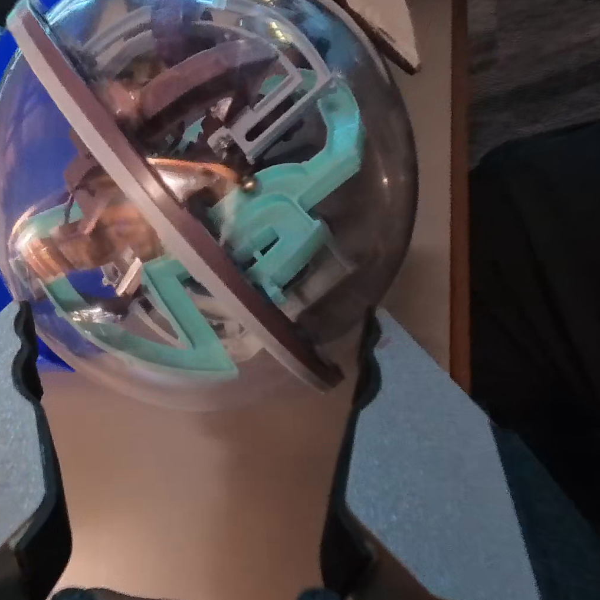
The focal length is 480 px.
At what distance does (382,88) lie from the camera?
13.7 centimetres

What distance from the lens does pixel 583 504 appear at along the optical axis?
1.085ft

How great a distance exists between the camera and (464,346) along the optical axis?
0.718 feet

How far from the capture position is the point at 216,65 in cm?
11.7

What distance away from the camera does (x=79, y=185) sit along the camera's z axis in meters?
0.11

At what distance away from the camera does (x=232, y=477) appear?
23.4cm

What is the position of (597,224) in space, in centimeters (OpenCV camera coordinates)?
(18.9, -4.6, 37.0)

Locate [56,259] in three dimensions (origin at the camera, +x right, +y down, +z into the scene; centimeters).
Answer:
(-6.1, -1.0, 11.1)

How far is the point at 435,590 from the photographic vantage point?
0.06 m

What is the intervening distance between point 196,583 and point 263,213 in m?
0.20

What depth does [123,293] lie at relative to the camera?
0.361 ft

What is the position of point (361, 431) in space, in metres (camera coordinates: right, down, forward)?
(0.010, 0.024, 0.088)

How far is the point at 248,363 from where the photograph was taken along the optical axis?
0.12 metres

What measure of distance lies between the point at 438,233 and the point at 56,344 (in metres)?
0.17
